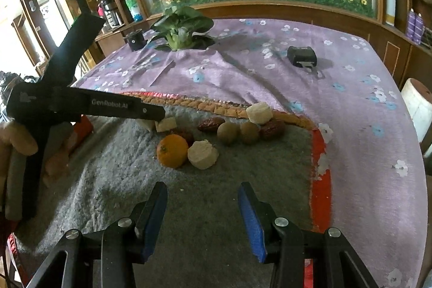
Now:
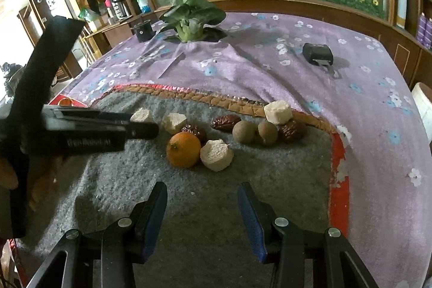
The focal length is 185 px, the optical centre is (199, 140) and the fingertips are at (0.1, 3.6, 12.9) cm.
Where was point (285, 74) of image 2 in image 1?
[269, 77]
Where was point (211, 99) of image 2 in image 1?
[198, 104]
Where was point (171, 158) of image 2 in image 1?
[161, 159]
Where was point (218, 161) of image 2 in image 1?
[204, 160]
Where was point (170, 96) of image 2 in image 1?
[161, 103]
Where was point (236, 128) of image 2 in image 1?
[220, 129]
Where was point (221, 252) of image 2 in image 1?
[206, 242]
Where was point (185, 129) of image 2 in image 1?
[173, 132]
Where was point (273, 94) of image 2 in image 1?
[256, 97]
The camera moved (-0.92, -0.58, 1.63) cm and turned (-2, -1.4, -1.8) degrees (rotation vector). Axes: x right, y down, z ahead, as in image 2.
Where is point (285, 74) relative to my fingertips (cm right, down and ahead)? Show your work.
Match in image 1: (269, 77)
Lens distortion: too large to triangulate
Depth by eye ≈ 24.7 cm
Right of the camera ≈ 13.0 cm
Down from the camera ≈ -10.1 cm
From the fingertips = (right, down, depth) - fingertips = (13.0, -10.1, 24.7) - (0.1, 3.6, 12.9) = (12.9, -13.7, 11.8) cm
Between the fingers? no
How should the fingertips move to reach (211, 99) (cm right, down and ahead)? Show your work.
Match in image 1: (198, 104)
Lens distortion: small
With the camera's turn undone = (198, 104) rotated by (2, 1.4, 1.8) degrees = (204, 97)
Shift in x = 204 - 211 = -7 px, too small to triangulate
Depth by eye ≈ 22.6 cm
Right of the camera = (x - centre x) * depth / focal length = (211 - 199) * 22.6 / 185 = 1.5 cm
Down from the camera = (y - centre y) * depth / focal length = (99 - 140) * 22.6 / 185 = -5.0 cm
From the fingertips = (right, down, depth) - fingertips = (1.5, -5.0, 22.6) - (0.1, 3.6, 12.9) = (1.4, -8.6, 9.7) cm
Between the fingers? no
